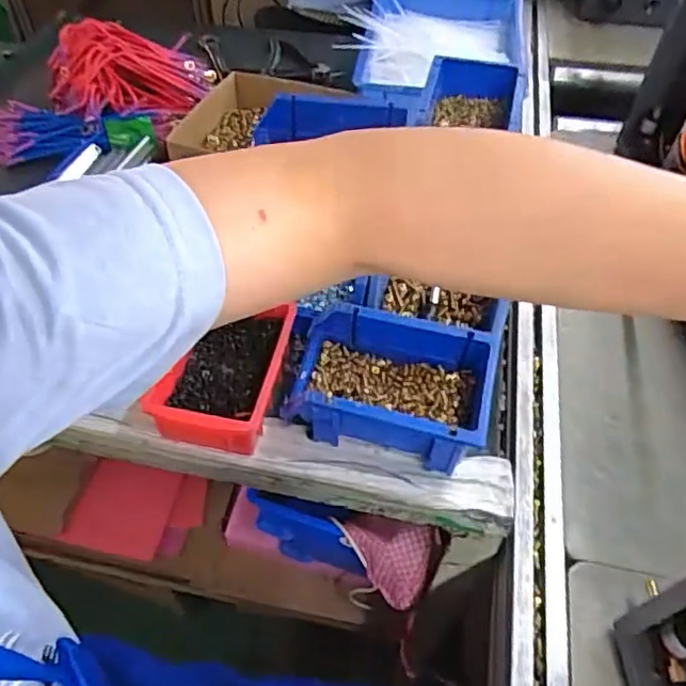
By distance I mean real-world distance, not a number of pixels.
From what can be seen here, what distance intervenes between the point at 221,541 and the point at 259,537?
0.053m

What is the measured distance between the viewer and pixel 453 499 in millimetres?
502

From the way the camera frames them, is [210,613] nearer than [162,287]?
No

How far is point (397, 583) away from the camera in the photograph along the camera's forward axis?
2.119 ft

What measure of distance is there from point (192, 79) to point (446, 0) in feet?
1.319

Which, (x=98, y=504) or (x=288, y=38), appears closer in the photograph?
(x=98, y=504)

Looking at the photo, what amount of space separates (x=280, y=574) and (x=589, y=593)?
0.436m

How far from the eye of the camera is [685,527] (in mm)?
522

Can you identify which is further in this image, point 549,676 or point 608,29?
point 608,29

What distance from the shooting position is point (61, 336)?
0.692ft

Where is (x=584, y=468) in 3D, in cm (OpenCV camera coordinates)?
(21.0, 11.0, 56.0)

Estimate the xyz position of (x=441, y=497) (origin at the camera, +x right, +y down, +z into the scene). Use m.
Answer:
(0.078, 0.123, 0.503)

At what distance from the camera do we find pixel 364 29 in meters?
0.837

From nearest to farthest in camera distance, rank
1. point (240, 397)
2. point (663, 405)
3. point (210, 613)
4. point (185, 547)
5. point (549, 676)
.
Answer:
point (549, 676) < point (240, 397) < point (663, 405) < point (185, 547) < point (210, 613)

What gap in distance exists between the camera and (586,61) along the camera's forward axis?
0.983m

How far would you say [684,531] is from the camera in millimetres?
518

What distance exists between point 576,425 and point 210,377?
0.338 metres

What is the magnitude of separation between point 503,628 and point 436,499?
0.103 m

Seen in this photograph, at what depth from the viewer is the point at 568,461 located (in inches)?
22.26

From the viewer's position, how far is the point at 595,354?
0.631 m

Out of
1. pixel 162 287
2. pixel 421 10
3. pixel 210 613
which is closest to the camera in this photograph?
pixel 162 287

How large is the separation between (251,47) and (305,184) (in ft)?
2.704

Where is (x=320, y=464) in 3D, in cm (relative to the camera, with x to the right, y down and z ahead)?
(-1.9, 10.1, 51.7)
